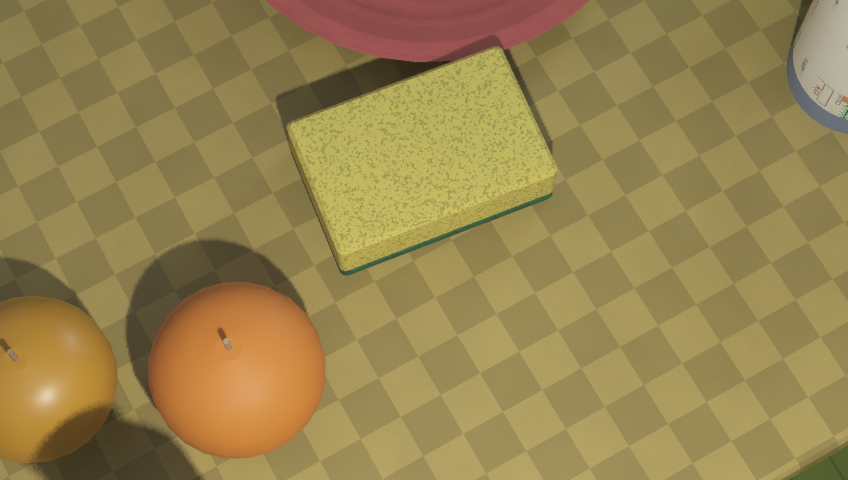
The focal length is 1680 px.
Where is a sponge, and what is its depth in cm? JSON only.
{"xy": [421, 160], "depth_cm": 74.8}
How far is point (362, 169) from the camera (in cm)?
74.6
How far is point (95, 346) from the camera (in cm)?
70.1
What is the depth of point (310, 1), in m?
0.792
